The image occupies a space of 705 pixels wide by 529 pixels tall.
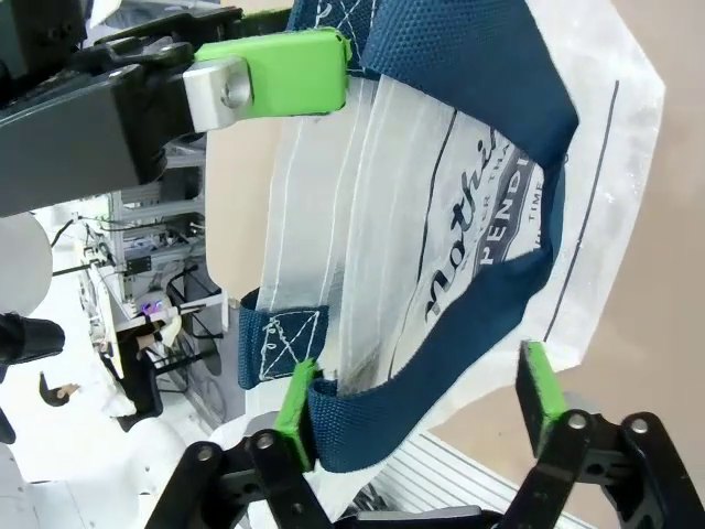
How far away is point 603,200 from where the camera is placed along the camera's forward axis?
26.8cm

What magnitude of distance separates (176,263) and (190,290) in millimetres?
322

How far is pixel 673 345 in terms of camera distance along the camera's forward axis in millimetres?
235

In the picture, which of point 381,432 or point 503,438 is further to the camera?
point 503,438

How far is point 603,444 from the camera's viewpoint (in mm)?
78

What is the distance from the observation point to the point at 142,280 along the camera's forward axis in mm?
2487

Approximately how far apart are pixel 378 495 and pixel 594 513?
29.3cm

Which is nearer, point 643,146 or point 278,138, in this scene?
point 643,146

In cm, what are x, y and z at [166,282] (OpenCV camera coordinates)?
(-130.8, 4.2, 273.0)

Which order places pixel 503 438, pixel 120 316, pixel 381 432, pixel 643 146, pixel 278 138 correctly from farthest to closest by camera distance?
pixel 120 316 → pixel 278 138 → pixel 503 438 → pixel 643 146 → pixel 381 432

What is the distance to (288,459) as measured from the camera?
0.278 feet

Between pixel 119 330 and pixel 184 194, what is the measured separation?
95.5cm

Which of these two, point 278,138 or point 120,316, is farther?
point 120,316

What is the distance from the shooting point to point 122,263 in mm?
2152

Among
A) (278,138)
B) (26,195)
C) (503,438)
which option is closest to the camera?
(26,195)

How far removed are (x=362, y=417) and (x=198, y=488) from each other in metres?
0.053

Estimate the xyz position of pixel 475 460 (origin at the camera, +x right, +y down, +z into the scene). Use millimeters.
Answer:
(136, 193, 380)

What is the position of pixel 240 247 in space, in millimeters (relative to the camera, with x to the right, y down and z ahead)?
(-172, -48, 637)

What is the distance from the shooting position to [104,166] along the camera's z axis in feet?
0.255

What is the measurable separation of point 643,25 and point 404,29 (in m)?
0.288

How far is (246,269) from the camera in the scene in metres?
0.633

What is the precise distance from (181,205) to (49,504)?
219.7 cm

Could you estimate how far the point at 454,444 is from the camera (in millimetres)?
397
